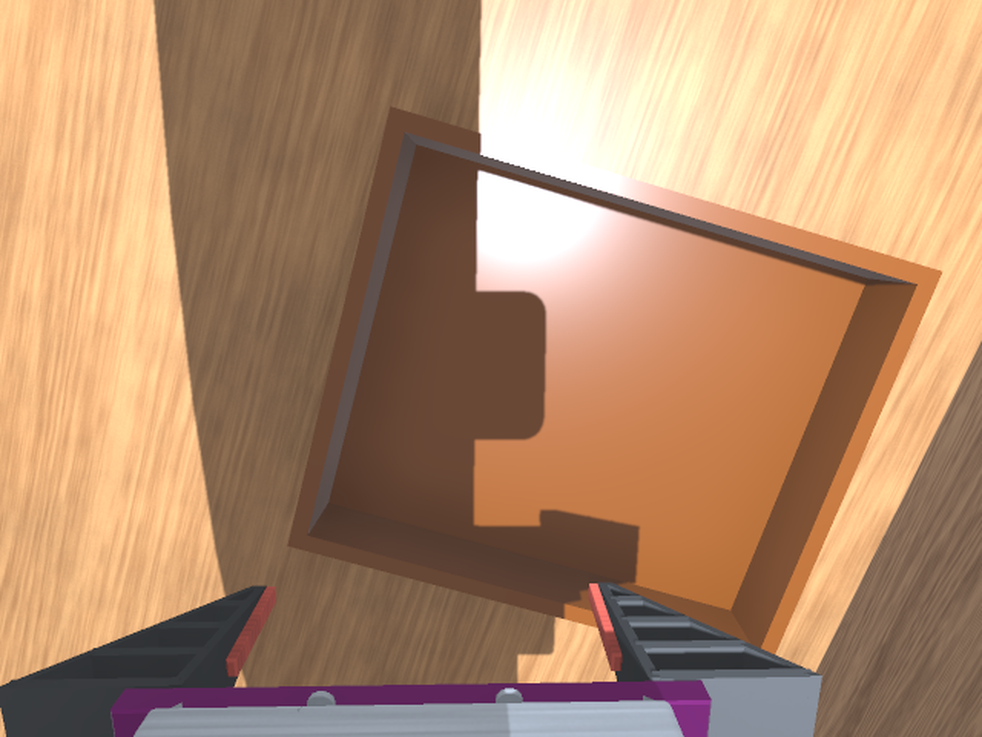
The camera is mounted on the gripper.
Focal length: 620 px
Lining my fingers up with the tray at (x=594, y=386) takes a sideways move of 72 millimeters to the right.
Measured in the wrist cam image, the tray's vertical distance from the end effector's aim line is 17 millimeters up.
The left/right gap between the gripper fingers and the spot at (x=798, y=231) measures 146 millimeters to the right.
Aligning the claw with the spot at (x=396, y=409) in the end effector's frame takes 28 millimeters to the left and 5 millimeters up.
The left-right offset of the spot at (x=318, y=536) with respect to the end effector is 62 millimeters to the left.
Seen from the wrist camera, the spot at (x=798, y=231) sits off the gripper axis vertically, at 93 millimeters up.
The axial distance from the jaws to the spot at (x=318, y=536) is 119 millimeters.
